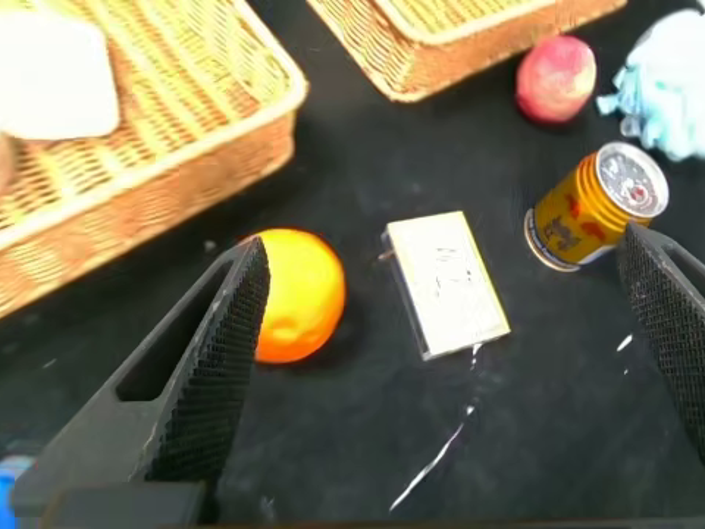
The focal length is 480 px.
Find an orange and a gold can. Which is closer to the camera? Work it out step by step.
Orange: at (307, 276), depth ≈ 24.9 cm
Gold can: at (611, 193), depth ≈ 31.9 cm
Depths: 24.9 < 31.9
Answer: orange
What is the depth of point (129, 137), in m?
0.312
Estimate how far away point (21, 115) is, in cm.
27.5
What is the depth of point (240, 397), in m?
0.103
